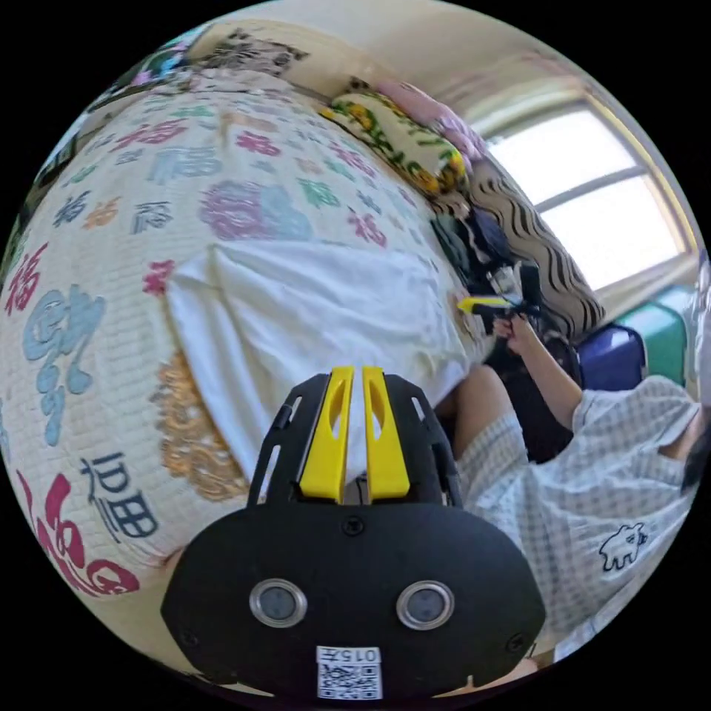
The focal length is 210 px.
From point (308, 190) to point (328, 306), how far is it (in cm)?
32.4

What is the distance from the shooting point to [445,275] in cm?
73.8

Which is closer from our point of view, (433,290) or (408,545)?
(408,545)

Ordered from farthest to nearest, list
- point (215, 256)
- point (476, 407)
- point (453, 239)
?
point (453, 239)
point (476, 407)
point (215, 256)

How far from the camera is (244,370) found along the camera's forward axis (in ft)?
0.764

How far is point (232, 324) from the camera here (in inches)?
9.28

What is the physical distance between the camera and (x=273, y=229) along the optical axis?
303mm

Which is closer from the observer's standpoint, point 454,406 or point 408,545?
point 408,545

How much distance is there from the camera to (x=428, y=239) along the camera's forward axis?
2.529 feet

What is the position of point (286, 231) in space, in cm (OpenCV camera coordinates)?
(-12.9, -23.7, 31.9)

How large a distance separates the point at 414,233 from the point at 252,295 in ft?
2.217

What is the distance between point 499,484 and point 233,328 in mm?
601

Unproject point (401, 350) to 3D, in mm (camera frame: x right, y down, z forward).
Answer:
(92, -25, 427)

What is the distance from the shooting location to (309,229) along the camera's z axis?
1.166ft

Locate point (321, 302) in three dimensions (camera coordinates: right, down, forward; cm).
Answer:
(-5.9, -9.9, 33.1)

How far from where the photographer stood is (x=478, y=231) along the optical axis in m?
0.761

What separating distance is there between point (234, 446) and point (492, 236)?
1.187 m

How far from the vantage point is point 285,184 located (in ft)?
1.136

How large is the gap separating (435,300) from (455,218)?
0.671m

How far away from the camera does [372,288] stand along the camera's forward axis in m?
0.419

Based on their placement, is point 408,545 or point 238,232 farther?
point 238,232

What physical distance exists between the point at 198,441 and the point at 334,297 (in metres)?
0.295

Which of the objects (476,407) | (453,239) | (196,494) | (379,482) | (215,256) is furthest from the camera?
(453,239)
